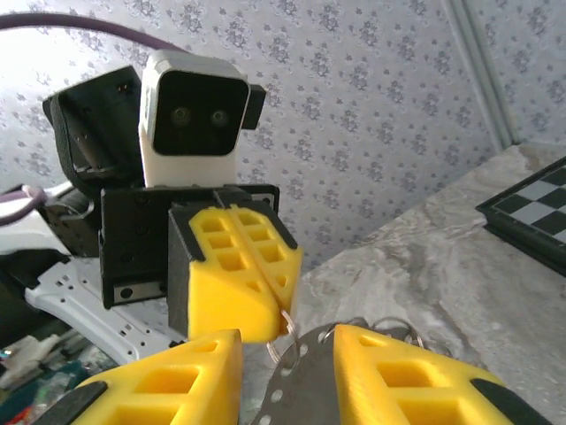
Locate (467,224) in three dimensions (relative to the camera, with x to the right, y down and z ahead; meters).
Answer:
(0.324, 0.020, 0.607)

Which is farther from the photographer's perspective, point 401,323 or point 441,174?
point 441,174

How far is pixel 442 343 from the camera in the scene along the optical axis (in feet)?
1.439

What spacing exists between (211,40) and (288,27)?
151mm

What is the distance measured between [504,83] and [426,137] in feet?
0.603

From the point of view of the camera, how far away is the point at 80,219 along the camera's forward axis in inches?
10.23

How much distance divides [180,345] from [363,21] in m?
0.756

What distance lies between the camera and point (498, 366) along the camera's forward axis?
0.377 metres

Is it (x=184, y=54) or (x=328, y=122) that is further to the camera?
(x=328, y=122)

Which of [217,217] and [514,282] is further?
[514,282]

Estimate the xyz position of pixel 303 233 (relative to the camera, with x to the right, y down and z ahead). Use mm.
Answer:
(45, 47, 796)

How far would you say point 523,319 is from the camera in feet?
1.335

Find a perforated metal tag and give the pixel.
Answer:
[295,382]

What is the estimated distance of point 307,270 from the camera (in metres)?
0.828

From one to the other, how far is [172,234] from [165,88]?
2.52 inches

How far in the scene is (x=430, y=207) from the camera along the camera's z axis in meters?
0.717

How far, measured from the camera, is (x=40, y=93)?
25.27 inches

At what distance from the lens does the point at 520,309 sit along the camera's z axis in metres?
0.418
